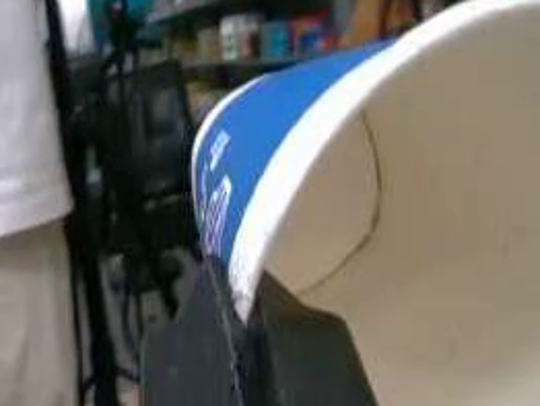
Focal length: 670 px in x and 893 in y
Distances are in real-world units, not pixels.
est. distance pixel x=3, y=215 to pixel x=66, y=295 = 0.13 meters
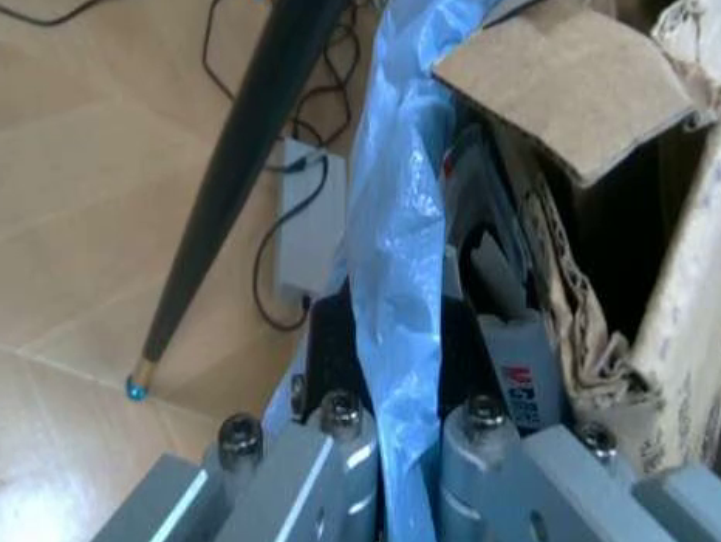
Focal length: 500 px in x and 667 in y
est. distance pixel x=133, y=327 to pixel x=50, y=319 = 0.12 meters
